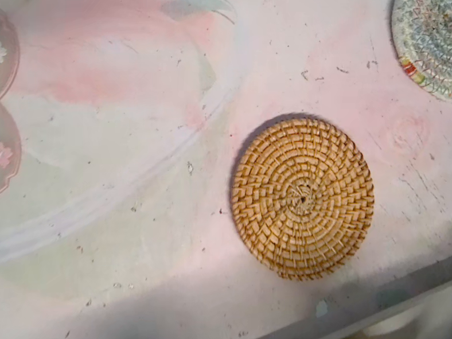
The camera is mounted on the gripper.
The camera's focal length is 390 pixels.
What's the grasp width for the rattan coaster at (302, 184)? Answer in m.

0.105 m

